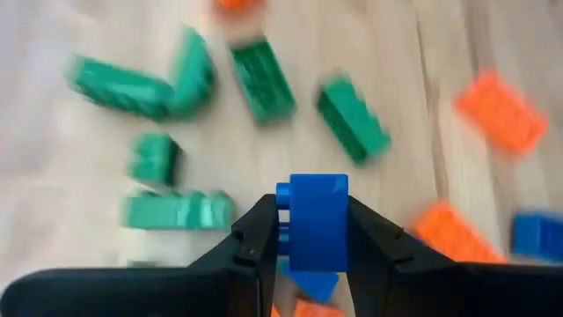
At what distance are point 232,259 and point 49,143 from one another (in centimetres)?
23.4

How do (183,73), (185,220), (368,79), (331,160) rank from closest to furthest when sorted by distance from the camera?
(185,220), (183,73), (331,160), (368,79)

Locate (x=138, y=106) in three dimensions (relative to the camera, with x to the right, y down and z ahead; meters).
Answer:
(-0.107, -0.040, 0.208)

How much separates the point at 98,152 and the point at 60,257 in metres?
0.08

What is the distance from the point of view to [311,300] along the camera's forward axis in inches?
7.28

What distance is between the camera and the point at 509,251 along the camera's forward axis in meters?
0.22

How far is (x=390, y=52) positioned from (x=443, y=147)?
99 millimetres

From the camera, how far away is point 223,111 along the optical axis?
0.771 ft

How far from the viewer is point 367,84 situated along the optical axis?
0.825ft

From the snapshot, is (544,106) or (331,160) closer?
(331,160)

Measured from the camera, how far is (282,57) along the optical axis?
0.25 m

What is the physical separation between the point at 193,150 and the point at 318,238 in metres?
0.16

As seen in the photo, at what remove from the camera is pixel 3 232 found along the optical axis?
0.20 m

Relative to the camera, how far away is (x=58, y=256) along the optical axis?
196mm

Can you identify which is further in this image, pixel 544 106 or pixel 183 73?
pixel 544 106

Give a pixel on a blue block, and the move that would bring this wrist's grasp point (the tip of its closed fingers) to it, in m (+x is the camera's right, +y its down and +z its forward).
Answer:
(313, 222), offset (0.000, 0.001, -0.017)

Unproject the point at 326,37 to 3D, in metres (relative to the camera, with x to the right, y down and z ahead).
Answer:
(0.040, -0.115, 0.262)

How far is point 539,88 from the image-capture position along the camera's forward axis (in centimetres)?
26.3
